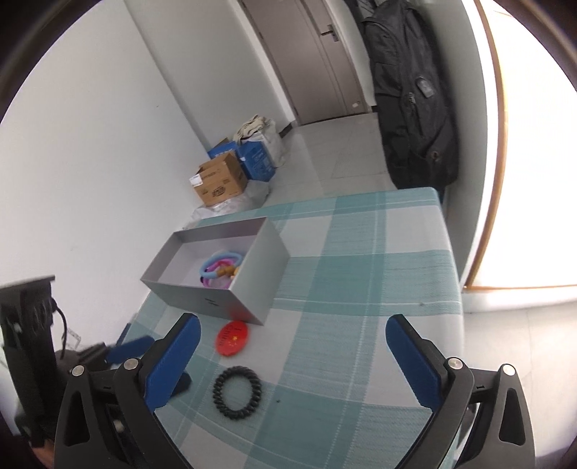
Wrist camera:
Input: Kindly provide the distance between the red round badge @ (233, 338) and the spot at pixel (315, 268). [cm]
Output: about 11.4 centimeters
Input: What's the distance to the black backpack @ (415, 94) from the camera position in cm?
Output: about 26.9 centimeters
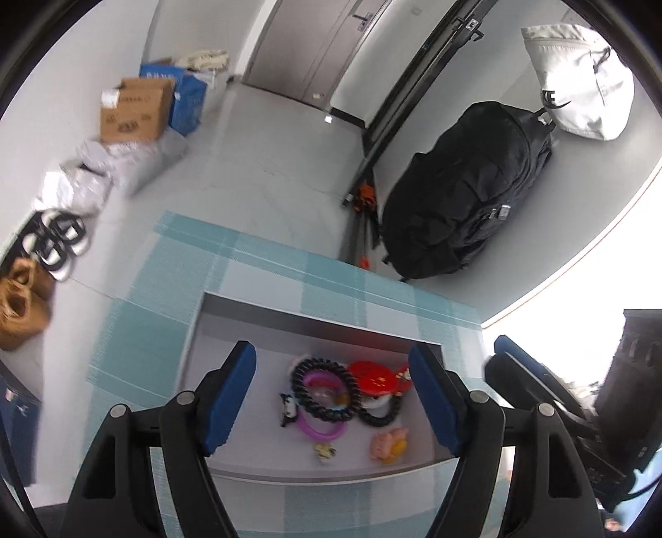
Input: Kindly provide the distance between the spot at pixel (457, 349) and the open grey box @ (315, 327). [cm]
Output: about 22.0 centimeters
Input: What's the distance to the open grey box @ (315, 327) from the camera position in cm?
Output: about 16.0 centimeters
